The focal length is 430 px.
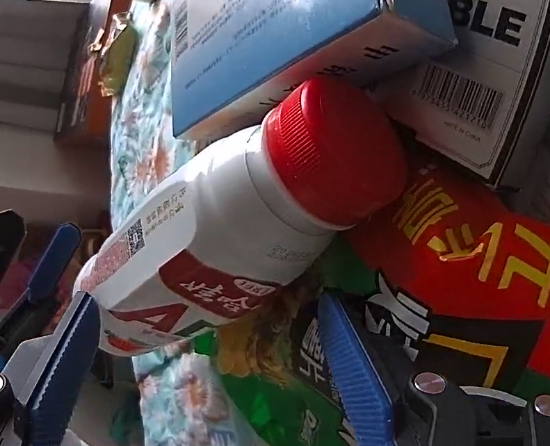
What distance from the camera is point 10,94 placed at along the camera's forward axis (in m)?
1.128

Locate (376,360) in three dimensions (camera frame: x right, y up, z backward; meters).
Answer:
(0.023, -0.030, -0.089)

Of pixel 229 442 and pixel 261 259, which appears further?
pixel 229 442

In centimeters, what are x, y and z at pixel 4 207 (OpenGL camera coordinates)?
(-80.3, 3.8, -109.3)

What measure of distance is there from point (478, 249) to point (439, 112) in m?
0.034

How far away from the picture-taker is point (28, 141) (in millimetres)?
1172

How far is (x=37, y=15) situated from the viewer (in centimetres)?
102.4

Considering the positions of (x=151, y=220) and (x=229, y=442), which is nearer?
(x=151, y=220)

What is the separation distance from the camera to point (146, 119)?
0.316 meters

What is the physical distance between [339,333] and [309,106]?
5.5 centimetres

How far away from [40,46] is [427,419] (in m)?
1.437

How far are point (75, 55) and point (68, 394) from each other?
125.3cm

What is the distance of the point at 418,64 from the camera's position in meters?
0.099

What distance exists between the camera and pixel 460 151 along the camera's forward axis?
0.095 metres

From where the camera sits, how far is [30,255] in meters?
1.228

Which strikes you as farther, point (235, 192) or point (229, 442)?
point (229, 442)

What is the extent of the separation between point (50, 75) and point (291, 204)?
4.535 feet

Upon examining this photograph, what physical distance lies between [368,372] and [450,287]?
0.028 metres

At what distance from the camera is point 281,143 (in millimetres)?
100

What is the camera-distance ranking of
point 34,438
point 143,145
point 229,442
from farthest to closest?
point 143,145 → point 229,442 → point 34,438

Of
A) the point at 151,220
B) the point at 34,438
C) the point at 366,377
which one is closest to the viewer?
the point at 34,438

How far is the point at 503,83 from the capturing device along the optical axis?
0.279 ft

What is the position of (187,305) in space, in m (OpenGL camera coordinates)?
(-0.029, -0.028, -0.139)
